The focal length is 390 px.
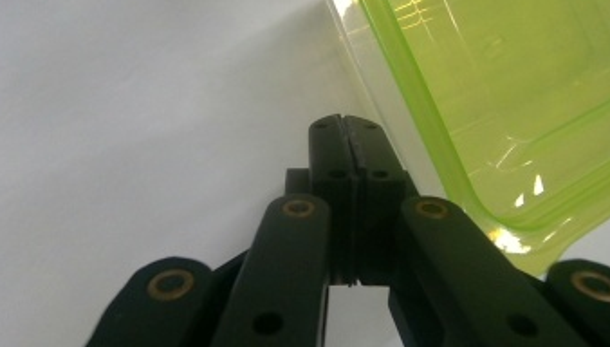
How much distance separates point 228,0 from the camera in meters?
0.13

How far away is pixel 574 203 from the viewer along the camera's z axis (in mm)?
158

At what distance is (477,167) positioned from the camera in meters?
0.16

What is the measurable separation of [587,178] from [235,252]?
0.483ft

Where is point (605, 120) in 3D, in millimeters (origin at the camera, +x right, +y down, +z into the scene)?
(130, -23, 164)

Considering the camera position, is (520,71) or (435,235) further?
(520,71)

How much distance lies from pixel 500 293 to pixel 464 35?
128 millimetres

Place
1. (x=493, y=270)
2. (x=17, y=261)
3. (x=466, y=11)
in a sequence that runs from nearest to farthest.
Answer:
(x=493, y=270) < (x=17, y=261) < (x=466, y=11)

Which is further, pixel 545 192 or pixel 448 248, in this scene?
pixel 545 192

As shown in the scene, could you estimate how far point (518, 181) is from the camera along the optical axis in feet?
0.52

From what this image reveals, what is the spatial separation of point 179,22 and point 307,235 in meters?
0.09

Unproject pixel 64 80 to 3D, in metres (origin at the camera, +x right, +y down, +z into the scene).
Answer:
(-0.072, -0.028, 0.118)

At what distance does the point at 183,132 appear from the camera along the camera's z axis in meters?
0.12

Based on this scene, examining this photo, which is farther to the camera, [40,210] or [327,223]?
[40,210]

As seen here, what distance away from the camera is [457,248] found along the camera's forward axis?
0.216ft

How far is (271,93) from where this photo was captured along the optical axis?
131 millimetres

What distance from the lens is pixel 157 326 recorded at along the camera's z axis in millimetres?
53

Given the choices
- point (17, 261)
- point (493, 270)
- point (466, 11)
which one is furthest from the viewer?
point (466, 11)

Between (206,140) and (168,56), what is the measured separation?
29 mm

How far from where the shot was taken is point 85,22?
0.394 feet

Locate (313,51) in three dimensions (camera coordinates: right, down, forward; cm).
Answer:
(0.3, -4.3, 13.5)
